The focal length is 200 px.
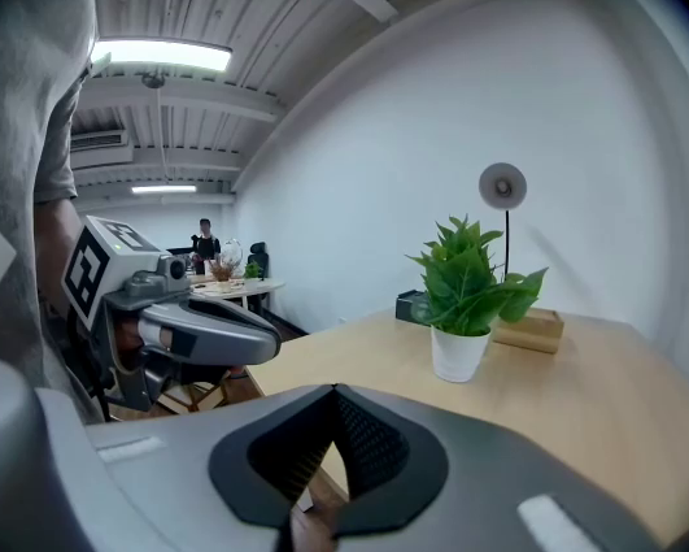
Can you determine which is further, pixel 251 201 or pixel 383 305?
pixel 251 201

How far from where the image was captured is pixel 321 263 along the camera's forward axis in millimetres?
1755

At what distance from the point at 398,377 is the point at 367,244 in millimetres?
1096

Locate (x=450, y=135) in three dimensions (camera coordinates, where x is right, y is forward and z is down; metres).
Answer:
(0.550, 0.842, -0.731)

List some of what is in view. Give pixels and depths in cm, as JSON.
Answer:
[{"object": "plant", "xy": [465, 295], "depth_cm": 26.6}]

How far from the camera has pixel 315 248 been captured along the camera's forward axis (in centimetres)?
178.6

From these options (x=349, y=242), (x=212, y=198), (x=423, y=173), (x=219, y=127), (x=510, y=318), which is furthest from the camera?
(x=212, y=198)

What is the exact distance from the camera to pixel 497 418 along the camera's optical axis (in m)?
0.19

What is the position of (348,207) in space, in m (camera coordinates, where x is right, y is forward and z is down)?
(0.031, 1.436, -0.515)

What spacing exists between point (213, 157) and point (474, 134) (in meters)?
3.73

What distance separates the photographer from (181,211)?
334.1 cm

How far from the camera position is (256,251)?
279.8 cm

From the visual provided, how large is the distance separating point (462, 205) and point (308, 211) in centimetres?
135.2

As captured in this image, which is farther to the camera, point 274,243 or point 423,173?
point 274,243

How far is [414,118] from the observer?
961 millimetres

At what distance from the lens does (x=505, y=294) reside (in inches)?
9.40

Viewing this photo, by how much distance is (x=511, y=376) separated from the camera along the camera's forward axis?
278 mm

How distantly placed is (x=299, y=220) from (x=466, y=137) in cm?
158.1
